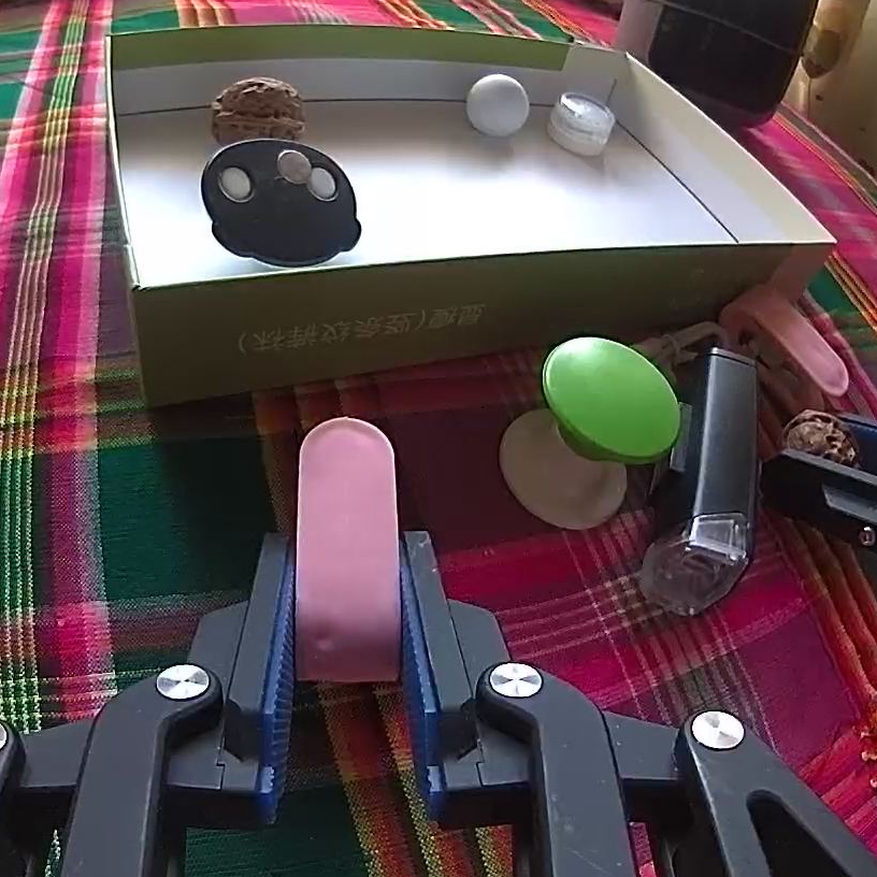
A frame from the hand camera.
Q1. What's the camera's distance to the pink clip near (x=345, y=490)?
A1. ~11.4 cm.

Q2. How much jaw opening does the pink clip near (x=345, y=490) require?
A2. ~1.7 cm.

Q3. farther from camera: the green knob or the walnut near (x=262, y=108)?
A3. The walnut.

